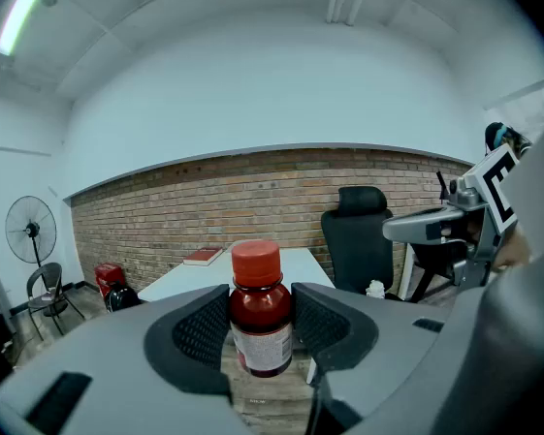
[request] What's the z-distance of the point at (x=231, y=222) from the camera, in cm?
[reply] 97.8
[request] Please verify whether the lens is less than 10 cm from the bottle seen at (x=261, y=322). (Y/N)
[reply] Y
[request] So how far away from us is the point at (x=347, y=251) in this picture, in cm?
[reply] 77.1
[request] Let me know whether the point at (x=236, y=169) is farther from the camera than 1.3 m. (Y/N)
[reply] N
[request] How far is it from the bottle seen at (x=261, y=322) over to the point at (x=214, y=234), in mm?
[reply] 997
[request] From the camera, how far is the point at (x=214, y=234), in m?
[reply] 0.986
